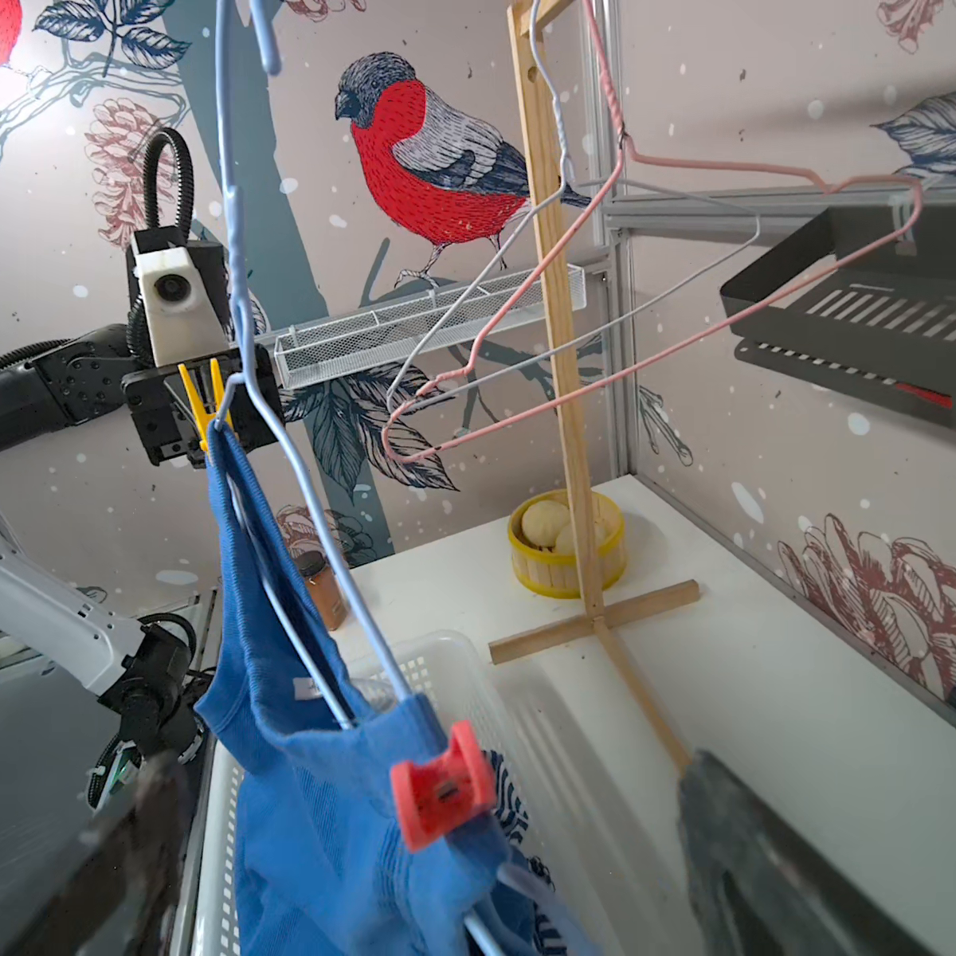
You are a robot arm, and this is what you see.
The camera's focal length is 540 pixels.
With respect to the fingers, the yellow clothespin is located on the left.
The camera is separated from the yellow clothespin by 35 cm.
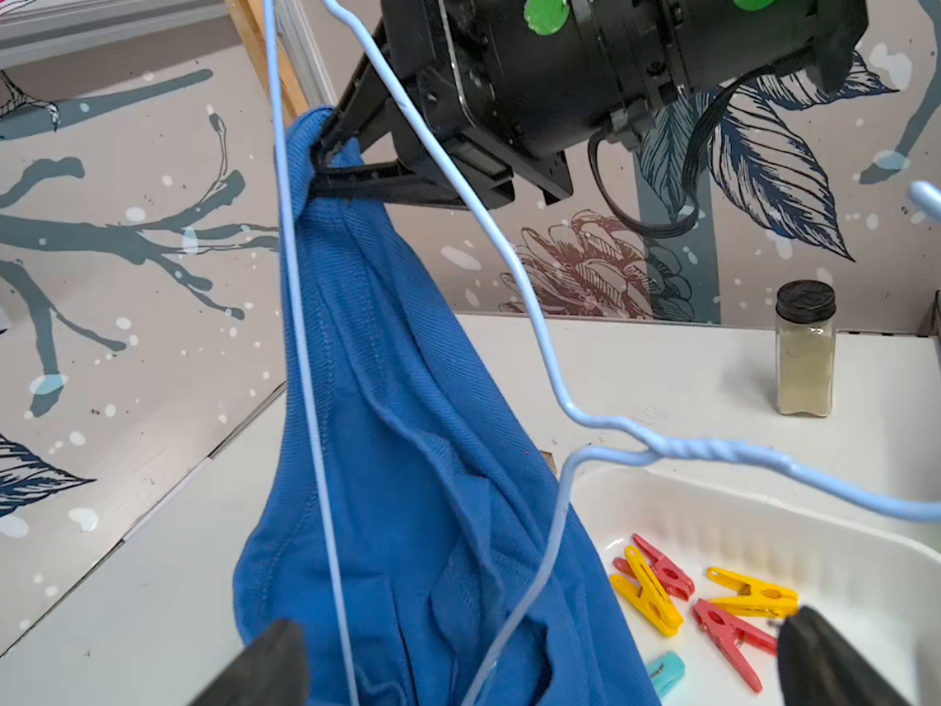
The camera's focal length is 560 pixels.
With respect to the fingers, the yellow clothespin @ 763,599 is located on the right.
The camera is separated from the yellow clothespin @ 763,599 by 35 cm.
